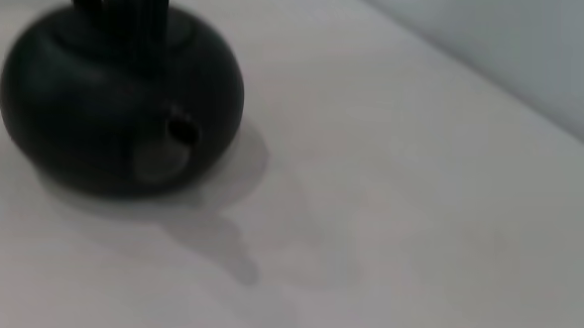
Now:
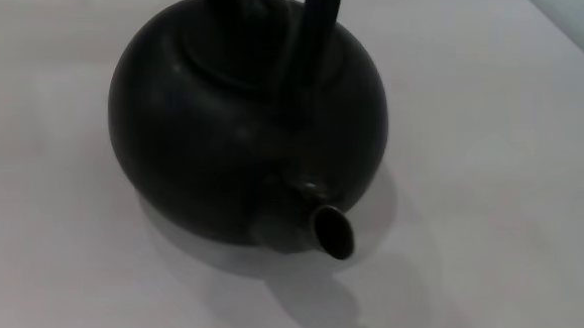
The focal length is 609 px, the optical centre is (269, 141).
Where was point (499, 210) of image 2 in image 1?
[350, 151]
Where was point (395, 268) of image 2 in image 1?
[267, 201]
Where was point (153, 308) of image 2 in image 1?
[59, 255]
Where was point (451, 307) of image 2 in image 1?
[314, 221]
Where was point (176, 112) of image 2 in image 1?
[55, 81]
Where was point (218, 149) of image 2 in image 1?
[94, 103]
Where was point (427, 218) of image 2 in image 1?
[291, 163]
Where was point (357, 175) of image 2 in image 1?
[216, 116]
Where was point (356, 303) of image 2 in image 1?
[236, 229]
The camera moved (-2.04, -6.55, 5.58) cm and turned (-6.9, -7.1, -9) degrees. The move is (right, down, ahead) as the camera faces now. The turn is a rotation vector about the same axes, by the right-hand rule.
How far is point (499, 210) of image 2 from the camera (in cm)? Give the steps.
Match in image 1: (350, 151)
Lens distortion: small
With the camera's turn undone = (350, 151) rotated by (6.9, 7.1, 9) degrees = (432, 96)
Disparity in y = 96 - 210 = -114 px
Pixels from centre = 96 - 141 = -45 px
Depth = (focal length * move down - pixels from centre * move ahead) / disparity = (609 * (-6.55) - (-45) * 5.58) / (-114) = (-3988.95 - (-251.1)) / (-114) = -3737.85 / (-114) = 32.8 cm
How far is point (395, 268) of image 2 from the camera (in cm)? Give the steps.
Match in image 1: (267, 201)
Lens distortion: small
With the camera's turn undone = (267, 201) rotated by (6.9, 7.1, 9) degrees = (339, 133)
Disparity in y = 133 - 268 = -135 px
Pixels from centre = 133 - 141 = -8 px
Depth = (focal length * move down - pixels from centre * move ahead) / disparity = (609 * (-6.55) - (-8) * 5.58) / (-135) = (-3988.95 - (-44.64)) / (-135) = -3944.31 / (-135) = 29.2 cm
